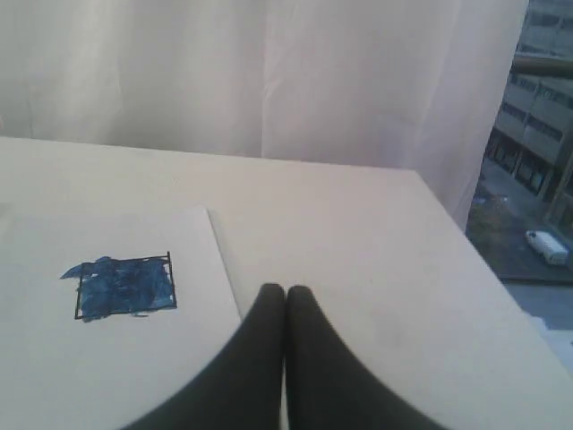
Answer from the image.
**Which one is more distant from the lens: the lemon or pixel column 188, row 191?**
not visible

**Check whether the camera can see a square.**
yes

